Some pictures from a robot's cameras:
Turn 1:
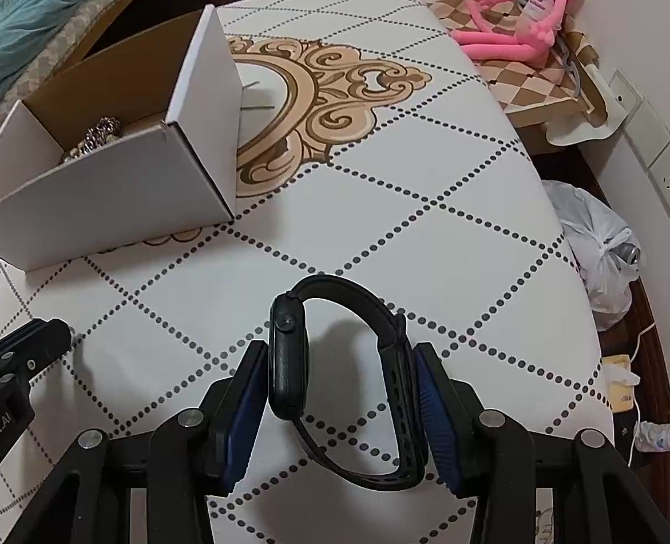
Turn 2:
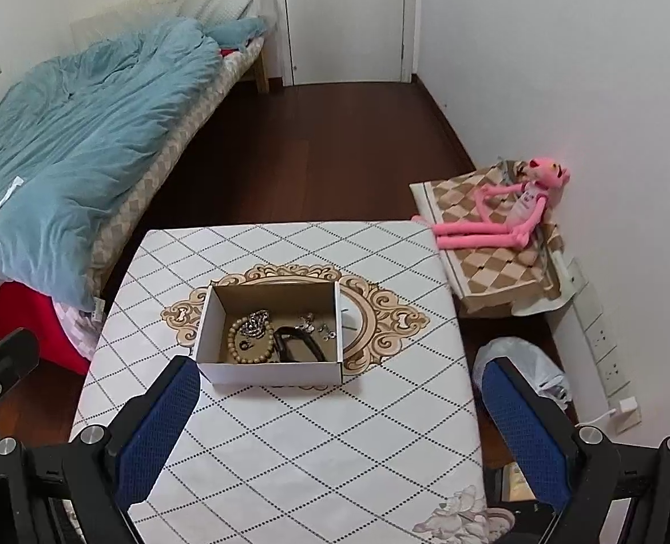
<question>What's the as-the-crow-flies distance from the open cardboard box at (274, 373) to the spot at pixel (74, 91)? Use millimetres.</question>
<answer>1971 mm</answer>
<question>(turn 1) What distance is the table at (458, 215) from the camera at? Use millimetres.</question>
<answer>165 mm</answer>
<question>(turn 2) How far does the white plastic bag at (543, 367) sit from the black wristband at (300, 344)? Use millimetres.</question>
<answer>605 mm</answer>
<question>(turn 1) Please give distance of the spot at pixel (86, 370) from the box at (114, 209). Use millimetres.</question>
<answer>88 mm</answer>
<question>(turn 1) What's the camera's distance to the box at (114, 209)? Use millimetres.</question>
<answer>150 mm</answer>
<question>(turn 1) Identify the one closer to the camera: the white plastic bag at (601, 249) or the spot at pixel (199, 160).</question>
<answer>the spot at pixel (199, 160)</answer>
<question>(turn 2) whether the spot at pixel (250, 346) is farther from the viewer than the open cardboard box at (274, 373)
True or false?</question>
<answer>true</answer>
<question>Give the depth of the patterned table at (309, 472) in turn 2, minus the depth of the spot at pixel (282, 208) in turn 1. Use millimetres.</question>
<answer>196 mm</answer>
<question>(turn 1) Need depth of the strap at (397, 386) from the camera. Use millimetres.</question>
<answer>108 mm</answer>
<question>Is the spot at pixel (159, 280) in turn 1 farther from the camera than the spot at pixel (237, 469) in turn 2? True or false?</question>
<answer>false</answer>
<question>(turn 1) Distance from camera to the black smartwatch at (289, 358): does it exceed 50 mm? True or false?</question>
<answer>true</answer>
